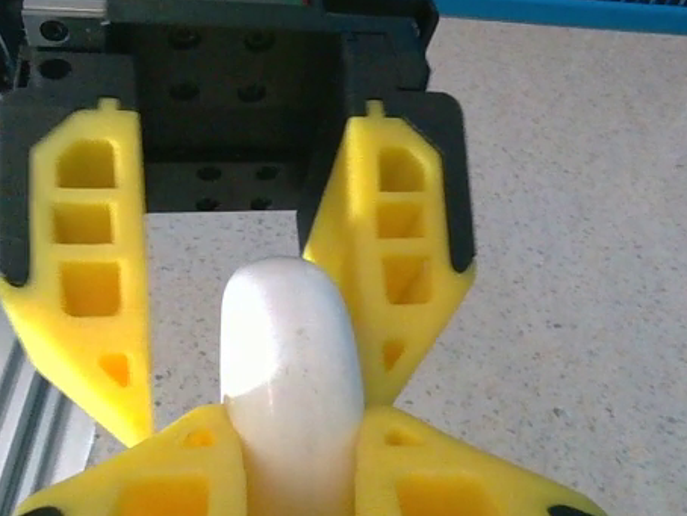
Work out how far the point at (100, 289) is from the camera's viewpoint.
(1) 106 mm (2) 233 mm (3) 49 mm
1
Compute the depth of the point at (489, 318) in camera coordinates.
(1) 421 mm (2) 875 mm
1
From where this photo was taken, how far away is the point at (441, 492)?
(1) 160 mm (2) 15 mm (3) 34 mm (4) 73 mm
4
